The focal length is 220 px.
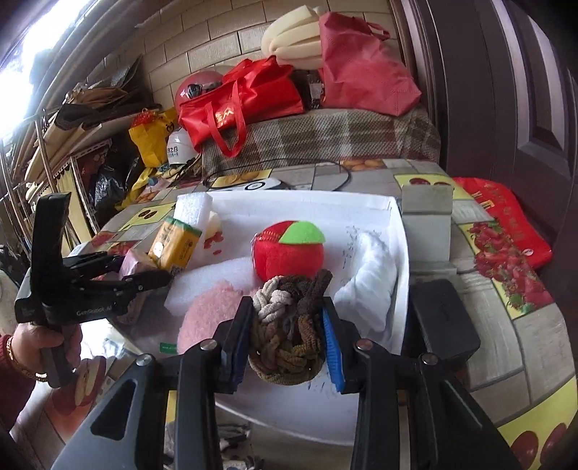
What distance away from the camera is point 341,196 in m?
0.265

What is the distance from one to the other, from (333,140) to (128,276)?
1.863ft

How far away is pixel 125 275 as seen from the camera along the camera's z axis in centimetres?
19.4

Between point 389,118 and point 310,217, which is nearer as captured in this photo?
point 310,217

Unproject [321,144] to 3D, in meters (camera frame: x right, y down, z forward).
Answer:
(0.096, -0.280, 0.571)

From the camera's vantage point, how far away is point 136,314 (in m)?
0.192

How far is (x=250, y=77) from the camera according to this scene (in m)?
0.501

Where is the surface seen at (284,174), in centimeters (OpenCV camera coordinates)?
(-0.5, -15.7, 48.5)

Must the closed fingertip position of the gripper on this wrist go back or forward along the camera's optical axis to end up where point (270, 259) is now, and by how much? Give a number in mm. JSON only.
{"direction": "forward", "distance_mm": 57}

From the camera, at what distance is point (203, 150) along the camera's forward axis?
2.194 feet

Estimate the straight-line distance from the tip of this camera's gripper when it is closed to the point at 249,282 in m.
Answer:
0.072

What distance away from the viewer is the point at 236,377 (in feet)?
0.225

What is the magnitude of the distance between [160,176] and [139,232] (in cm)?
53.2

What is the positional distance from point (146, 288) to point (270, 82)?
608 mm

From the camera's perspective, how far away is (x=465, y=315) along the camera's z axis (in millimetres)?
110

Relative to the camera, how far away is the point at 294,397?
12.5 centimetres

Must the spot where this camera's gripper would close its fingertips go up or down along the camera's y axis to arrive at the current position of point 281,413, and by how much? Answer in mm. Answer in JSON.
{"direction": "down", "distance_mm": 74}

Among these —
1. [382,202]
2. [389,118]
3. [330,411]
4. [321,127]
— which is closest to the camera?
[330,411]

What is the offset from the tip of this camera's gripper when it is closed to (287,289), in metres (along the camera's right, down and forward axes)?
(-0.001, -0.011, -0.002)

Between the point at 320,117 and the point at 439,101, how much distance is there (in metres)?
0.364

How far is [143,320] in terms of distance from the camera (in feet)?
0.638

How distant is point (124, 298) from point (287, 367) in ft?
0.516

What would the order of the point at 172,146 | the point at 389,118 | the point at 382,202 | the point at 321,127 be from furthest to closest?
the point at 172,146 → the point at 321,127 → the point at 389,118 → the point at 382,202

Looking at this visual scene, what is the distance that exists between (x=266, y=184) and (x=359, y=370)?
391 millimetres

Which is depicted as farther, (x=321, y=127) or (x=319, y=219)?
(x=321, y=127)

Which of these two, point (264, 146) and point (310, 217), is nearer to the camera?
point (310, 217)

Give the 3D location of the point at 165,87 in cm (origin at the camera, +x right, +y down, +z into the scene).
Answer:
(-62.9, -81.4, 81.2)
